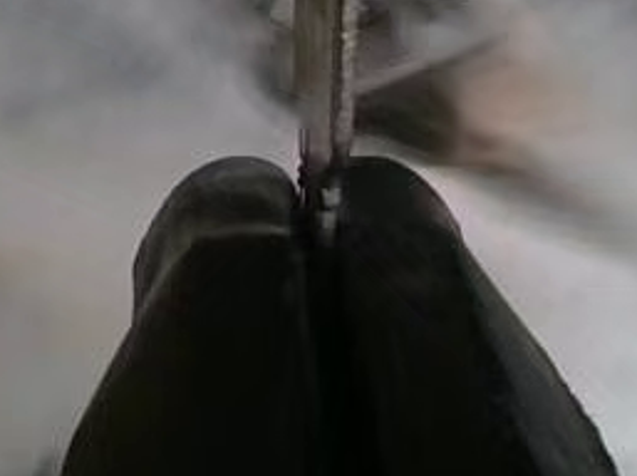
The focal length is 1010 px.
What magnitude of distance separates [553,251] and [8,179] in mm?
364

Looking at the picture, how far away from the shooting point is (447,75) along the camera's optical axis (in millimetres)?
662

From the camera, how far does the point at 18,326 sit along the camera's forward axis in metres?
0.65

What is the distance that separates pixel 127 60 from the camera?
65.0cm

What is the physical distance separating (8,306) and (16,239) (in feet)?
0.14

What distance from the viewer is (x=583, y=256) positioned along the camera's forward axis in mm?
664

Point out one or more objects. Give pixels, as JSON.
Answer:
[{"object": "key", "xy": [325, 16]}]

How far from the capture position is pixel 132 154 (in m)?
0.65

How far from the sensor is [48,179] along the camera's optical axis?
651 millimetres

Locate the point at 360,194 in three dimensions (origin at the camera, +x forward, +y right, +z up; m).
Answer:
(0.083, 0.003, 0.004)

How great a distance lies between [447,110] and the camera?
26.02 inches

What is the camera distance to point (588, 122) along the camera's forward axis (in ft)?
2.19

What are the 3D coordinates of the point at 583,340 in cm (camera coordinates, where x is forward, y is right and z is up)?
(66.8, 17.2, -6.5)
